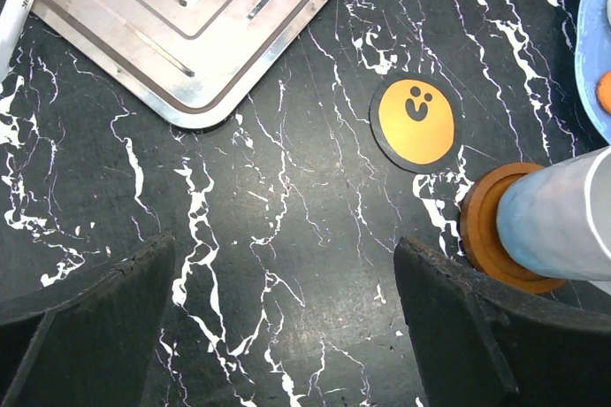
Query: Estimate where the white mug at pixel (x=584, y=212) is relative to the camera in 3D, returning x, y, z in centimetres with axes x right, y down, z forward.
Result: [17.9, 0.9, 23.0]
